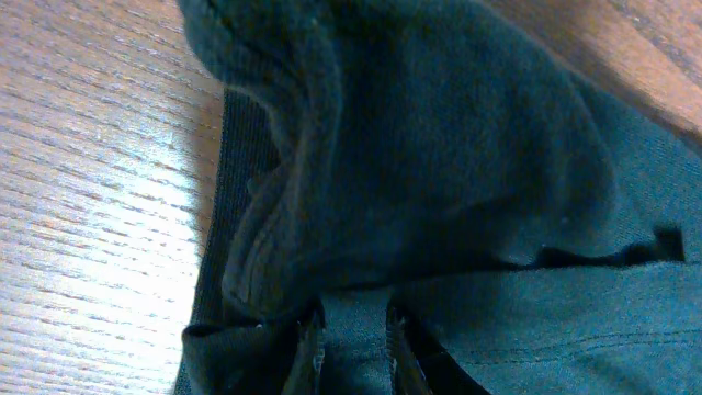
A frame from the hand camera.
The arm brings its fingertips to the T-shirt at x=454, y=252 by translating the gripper 1.1 inches to the right, 0.6 inches up and 0.4 inches forward.
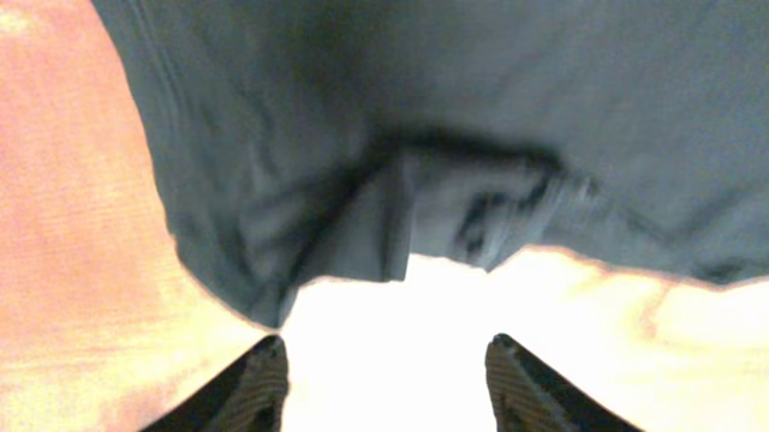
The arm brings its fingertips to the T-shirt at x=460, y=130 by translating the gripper 1.6 inches to the right, 0.8 inches up and 5.5 inches forward.
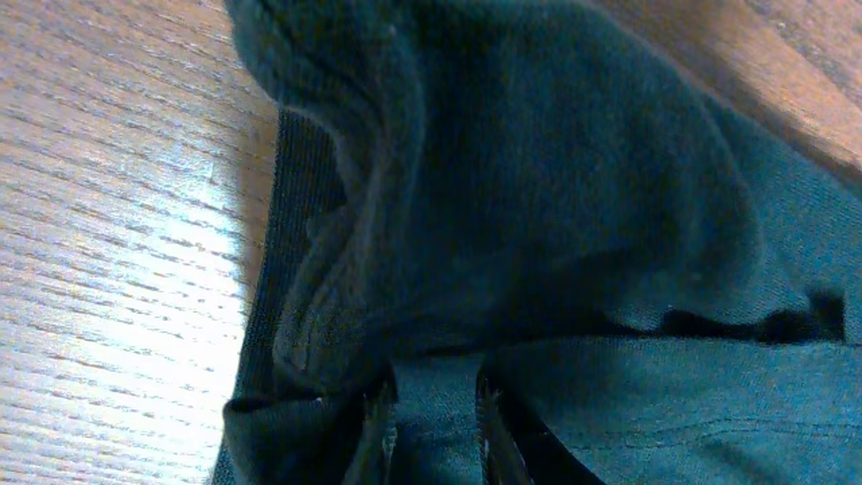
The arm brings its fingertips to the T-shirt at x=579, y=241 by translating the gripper 1.2 inches to the right, 1.3 inches up and 0.5 inches forward.
